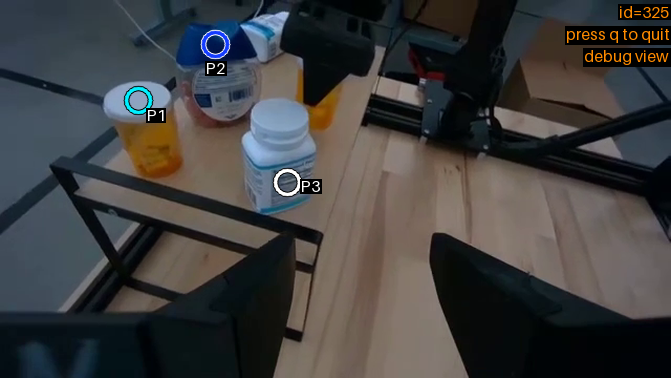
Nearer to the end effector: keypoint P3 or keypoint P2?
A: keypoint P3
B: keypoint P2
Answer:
A: keypoint P3
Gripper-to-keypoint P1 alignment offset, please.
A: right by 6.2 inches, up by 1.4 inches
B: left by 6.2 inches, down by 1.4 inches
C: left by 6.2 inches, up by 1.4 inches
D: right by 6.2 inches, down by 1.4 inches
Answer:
C: left by 6.2 inches, up by 1.4 inches
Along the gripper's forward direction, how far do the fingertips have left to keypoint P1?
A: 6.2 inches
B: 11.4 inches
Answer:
A: 6.2 inches
